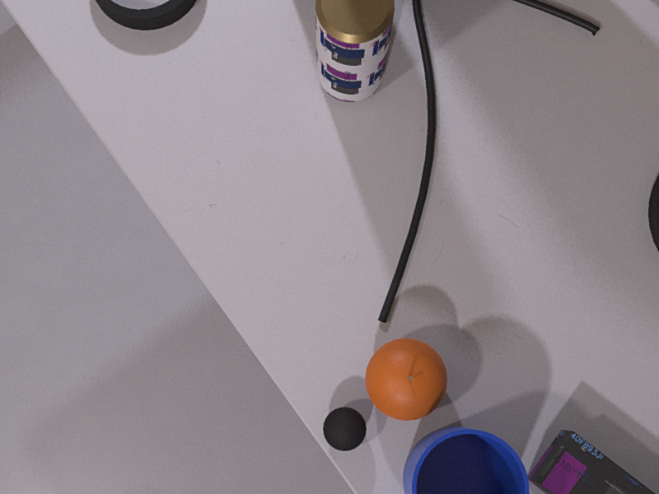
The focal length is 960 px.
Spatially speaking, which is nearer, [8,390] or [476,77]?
[476,77]

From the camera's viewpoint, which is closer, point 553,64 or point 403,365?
point 403,365

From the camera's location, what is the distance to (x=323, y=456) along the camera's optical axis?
4.294 feet

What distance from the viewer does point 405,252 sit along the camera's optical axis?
0.737m

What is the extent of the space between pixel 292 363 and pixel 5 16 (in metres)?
0.920

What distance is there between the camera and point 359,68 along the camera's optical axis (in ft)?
2.245

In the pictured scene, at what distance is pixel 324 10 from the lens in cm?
63.4

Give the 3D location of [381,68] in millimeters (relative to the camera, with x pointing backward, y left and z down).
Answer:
(-718, -39, -133)

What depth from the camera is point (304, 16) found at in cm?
77.5

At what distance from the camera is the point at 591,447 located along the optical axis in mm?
684

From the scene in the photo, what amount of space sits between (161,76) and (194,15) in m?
0.058

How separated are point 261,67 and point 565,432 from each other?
0.366m

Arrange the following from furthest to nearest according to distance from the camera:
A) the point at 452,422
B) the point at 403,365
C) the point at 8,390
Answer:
the point at 8,390
the point at 452,422
the point at 403,365

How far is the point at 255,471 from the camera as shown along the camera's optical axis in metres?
1.306

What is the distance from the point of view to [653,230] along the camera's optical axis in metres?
0.737

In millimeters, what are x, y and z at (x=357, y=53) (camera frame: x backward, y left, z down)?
(-654, -19, -132)

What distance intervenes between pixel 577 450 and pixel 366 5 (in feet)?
1.131

